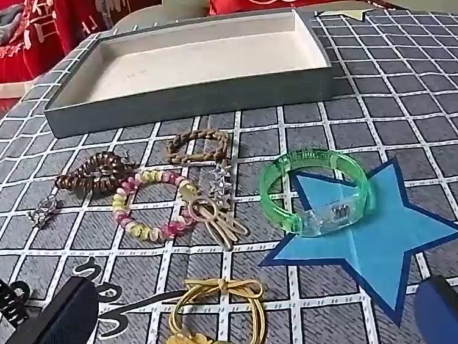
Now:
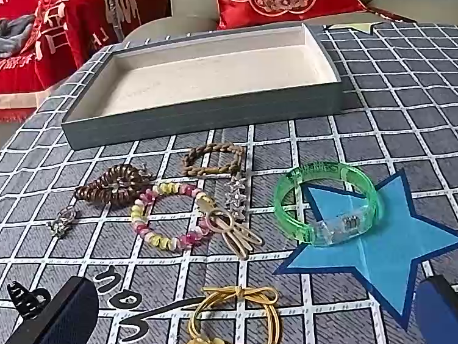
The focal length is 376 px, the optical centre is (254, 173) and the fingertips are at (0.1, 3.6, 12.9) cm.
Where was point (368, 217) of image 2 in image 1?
[359, 206]
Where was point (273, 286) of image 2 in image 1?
[258, 278]
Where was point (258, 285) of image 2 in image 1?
[242, 278]
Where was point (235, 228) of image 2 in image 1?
[219, 218]
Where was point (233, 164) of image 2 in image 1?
[218, 150]
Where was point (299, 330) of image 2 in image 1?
[285, 326]
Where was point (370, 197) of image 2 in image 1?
[361, 185]
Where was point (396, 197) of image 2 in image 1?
[388, 185]
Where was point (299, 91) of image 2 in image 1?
[288, 77]
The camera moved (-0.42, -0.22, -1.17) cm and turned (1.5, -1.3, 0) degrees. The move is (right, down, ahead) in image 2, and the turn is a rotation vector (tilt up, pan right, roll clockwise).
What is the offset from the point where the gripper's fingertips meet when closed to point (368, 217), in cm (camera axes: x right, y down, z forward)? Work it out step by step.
Same point in image 1: (359, 206)
Lens distortion: small
Without the rotation = (359, 206) rotated by (-1.5, 1.3, 0) degrees = (369, 216)
Parallax in x = 369 − 368 = 1 px, too small to triangulate
Depth by eye ≈ 24.6 cm
Right of the camera ≈ 7.8 cm
Down from the camera ≈ 3.0 cm
Offset = (right, down, depth) − fingertips = (7.8, 3.0, 24.6) − (0.1, 3.6, 12.9) = (7.7, -0.6, 11.7) cm
Is that point where the fingertips would close? no
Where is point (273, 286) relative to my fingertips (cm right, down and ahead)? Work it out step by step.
Same point in image 1: (258, 278)
Lens distortion: small
Without the rotation = (258, 278) rotated by (-1.5, 1.3, 0) degrees = (267, 289)
Parallax in x = 267 − 273 = -6 px, too small to triangulate
Depth by eye ≈ 22.2 cm
Right of the camera ≈ 1.1 cm
Down from the camera ≈ 6.9 cm
Offset = (right, down, depth) − fingertips = (1.1, 6.9, 22.2) − (0.1, 3.6, 12.9) = (1.0, 3.3, 9.3) cm
Is that point where the fingertips would close? no
